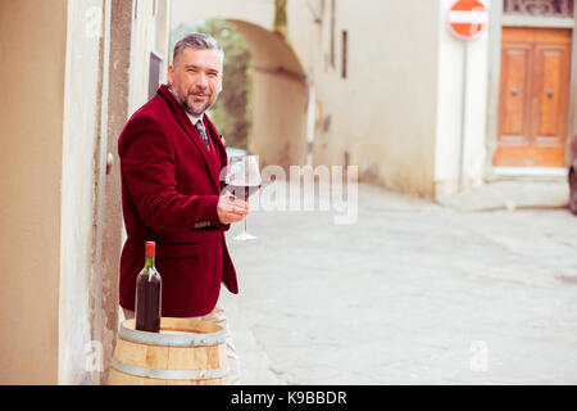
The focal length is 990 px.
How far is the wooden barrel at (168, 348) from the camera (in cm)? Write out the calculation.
Endpoints: (112, 355), (226, 355)
Physical size ≈ 32.7 cm
Size in the image = 226 − 112 = 114 px
Distance from the camera = focal length × physical size / size in the image = 990 × 32.7 / 114 = 284.0 cm
